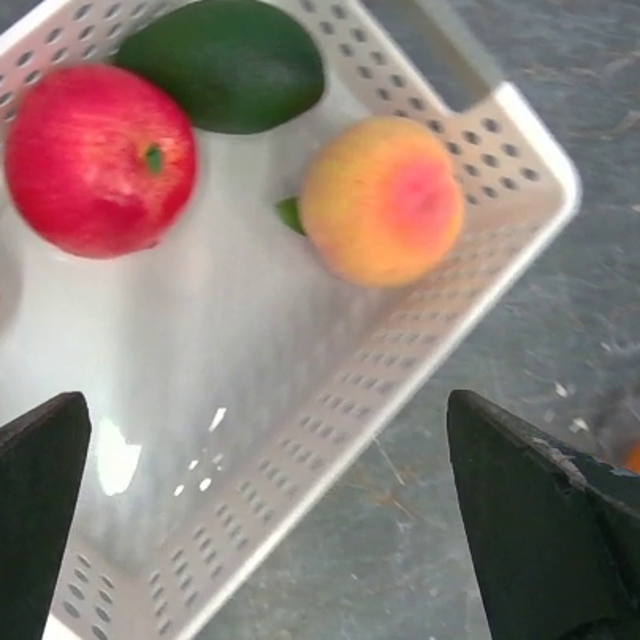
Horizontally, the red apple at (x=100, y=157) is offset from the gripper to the left.
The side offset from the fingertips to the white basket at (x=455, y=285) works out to 4 in right.
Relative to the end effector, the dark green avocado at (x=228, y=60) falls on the left.
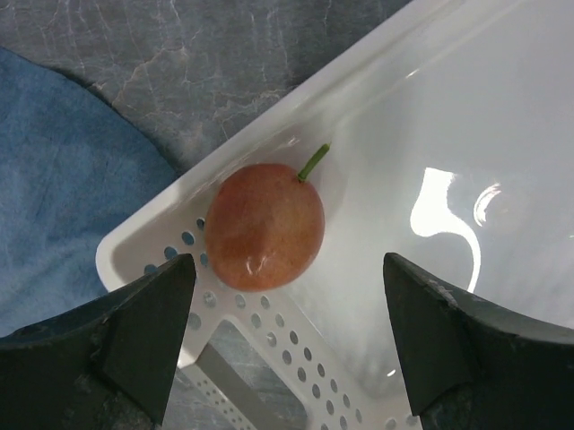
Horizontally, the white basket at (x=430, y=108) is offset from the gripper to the right.
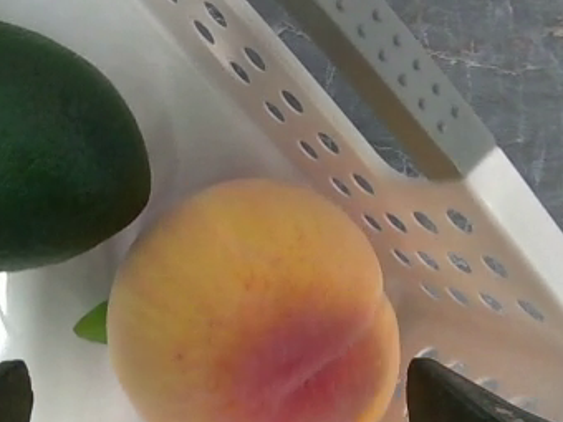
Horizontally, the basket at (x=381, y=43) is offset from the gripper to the right.
